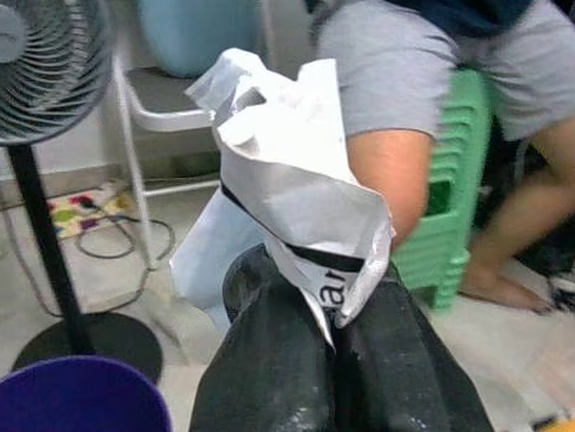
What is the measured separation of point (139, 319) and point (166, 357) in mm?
123

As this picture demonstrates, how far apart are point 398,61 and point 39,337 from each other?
0.846 meters

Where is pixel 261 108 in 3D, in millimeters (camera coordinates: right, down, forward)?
(-4, -16, 75)

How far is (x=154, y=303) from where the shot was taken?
3.666 feet

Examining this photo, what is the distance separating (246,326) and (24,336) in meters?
1.128

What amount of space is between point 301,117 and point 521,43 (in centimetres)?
87.7

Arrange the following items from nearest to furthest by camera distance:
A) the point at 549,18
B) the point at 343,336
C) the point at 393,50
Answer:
1. the point at 343,336
2. the point at 393,50
3. the point at 549,18

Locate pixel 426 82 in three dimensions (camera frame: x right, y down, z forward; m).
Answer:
(0.190, -0.182, 0.713)

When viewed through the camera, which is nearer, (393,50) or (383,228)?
(383,228)

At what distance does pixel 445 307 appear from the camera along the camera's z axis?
1.103m

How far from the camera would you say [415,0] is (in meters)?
0.750

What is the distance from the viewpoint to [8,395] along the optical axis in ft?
2.076

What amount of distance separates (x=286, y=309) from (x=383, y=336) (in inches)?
0.50

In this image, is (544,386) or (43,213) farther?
(544,386)

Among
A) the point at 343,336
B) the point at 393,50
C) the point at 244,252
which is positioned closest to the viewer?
the point at 343,336

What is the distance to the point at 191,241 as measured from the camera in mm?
108

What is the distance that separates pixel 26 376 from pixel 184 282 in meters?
0.644

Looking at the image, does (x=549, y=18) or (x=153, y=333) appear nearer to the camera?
(x=549, y=18)

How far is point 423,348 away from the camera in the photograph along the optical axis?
64 mm

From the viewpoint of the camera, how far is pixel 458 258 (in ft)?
3.367

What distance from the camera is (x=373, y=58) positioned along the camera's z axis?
2.334ft

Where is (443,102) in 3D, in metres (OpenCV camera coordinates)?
(0.222, -0.162, 0.744)

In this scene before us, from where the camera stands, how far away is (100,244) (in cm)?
126.9
